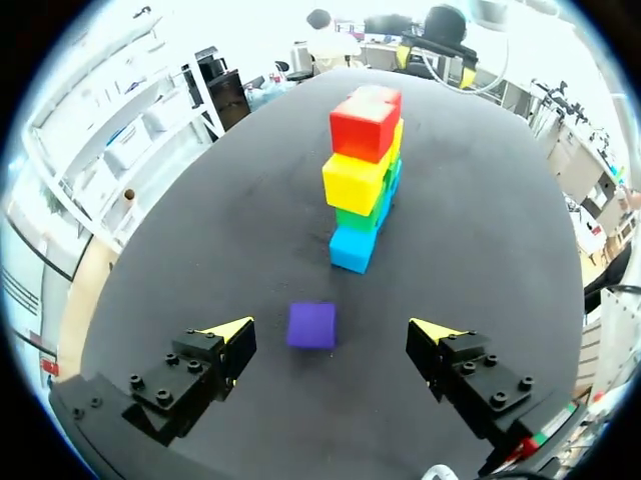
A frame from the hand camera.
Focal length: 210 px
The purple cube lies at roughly 5 inches from the camera.
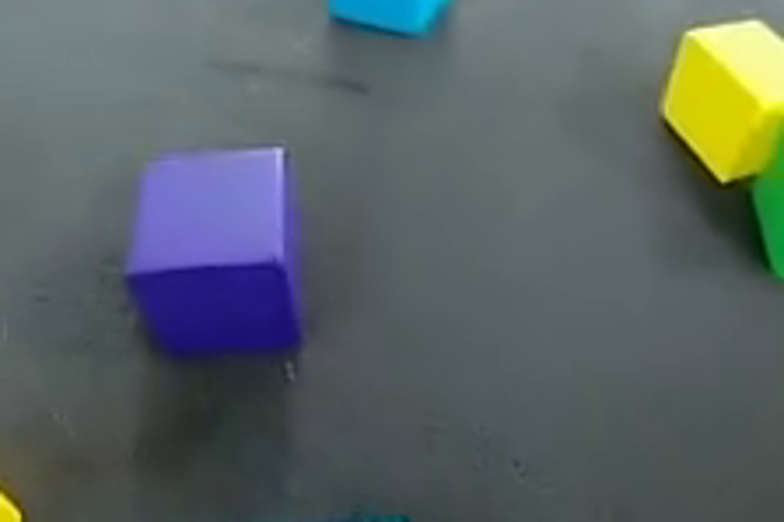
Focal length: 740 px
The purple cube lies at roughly 5 inches from the camera.
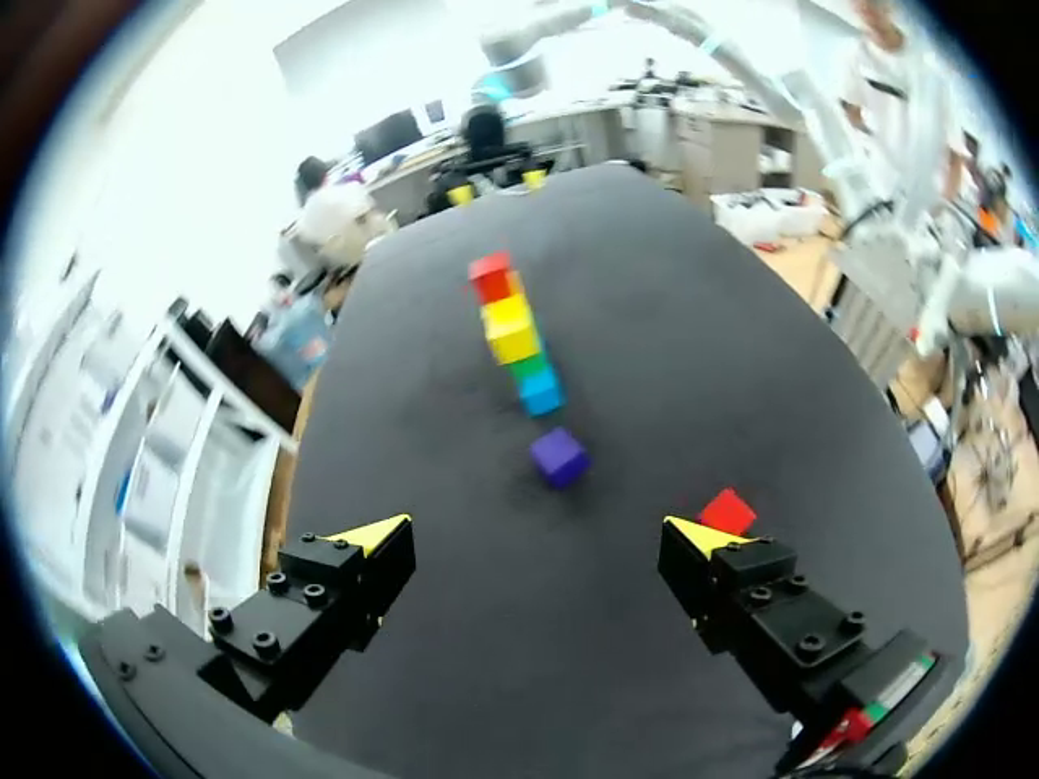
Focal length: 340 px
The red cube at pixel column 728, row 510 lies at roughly 8 inches from the camera.
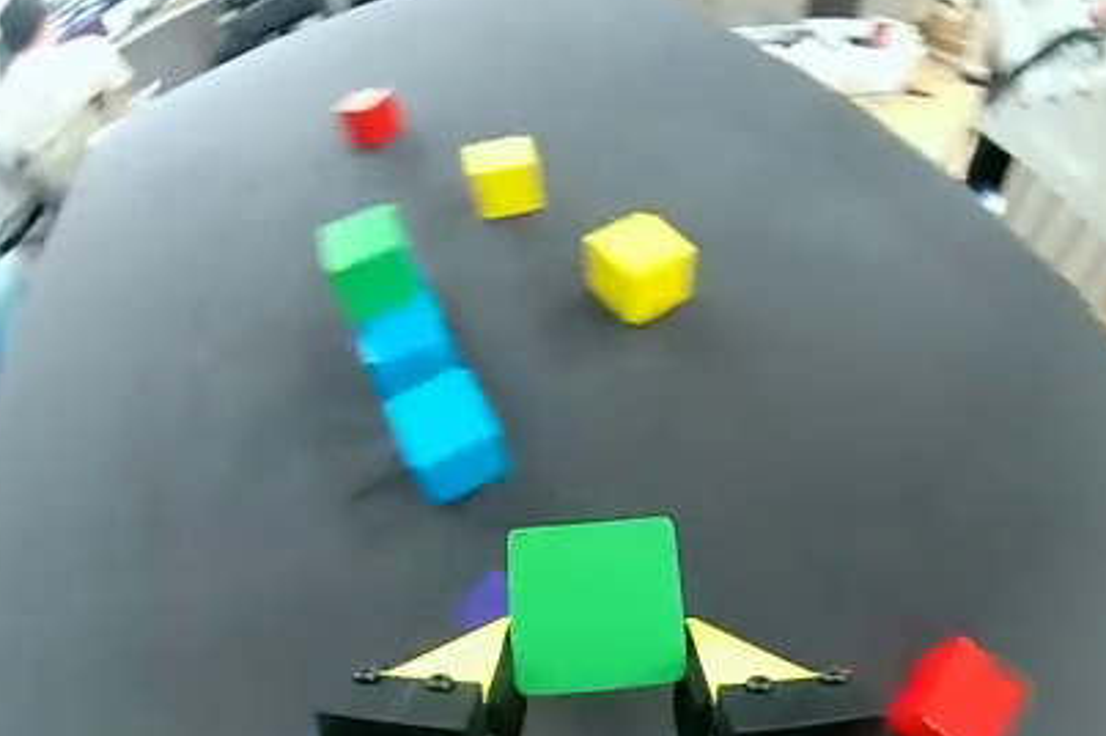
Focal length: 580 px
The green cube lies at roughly 4 inches from the camera.
